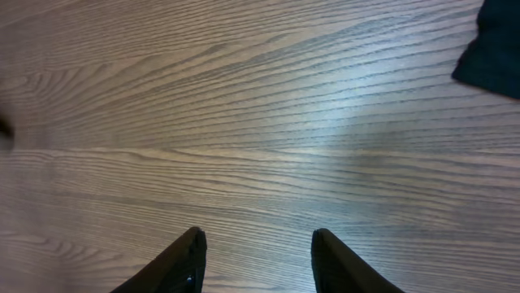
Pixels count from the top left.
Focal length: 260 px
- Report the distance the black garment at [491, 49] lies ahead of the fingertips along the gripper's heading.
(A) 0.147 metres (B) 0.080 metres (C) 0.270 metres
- (A) 0.147 metres
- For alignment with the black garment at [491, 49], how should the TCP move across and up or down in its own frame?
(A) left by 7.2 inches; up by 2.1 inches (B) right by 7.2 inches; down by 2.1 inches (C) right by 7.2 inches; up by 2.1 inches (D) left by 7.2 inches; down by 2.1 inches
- (C) right by 7.2 inches; up by 2.1 inches
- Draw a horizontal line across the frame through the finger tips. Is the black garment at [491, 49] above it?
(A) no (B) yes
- (B) yes
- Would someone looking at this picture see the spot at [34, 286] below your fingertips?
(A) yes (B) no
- (A) yes
